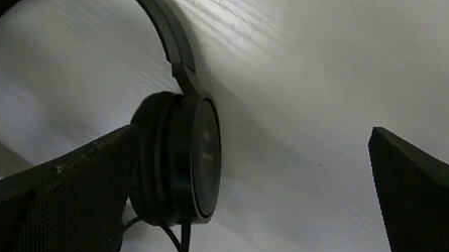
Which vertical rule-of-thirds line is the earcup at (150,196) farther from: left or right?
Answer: Right
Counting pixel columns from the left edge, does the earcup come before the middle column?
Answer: Yes
